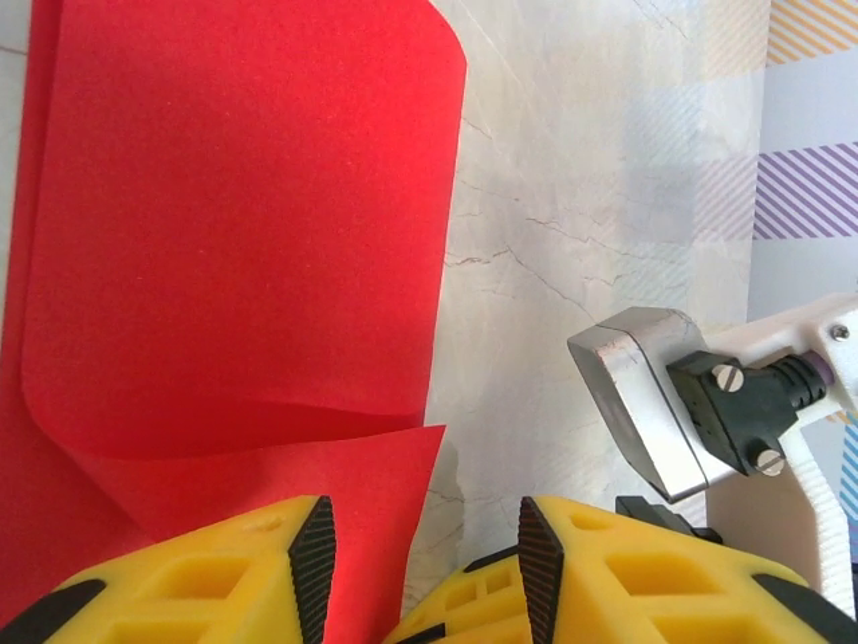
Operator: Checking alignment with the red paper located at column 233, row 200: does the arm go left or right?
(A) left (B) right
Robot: A
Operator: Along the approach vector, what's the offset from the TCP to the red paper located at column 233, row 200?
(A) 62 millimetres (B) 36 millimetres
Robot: B
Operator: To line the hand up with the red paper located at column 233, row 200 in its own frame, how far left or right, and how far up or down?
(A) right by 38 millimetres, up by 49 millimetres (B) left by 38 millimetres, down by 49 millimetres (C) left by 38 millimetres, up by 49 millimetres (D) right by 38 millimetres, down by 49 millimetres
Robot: C
